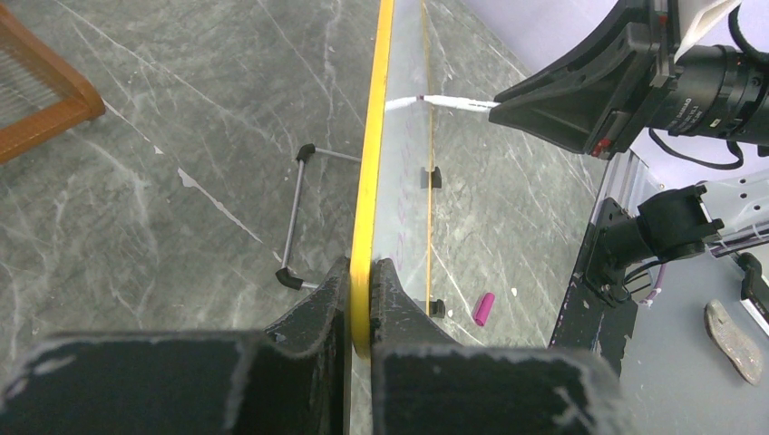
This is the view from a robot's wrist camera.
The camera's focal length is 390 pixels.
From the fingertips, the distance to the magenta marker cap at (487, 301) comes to 337 mm.
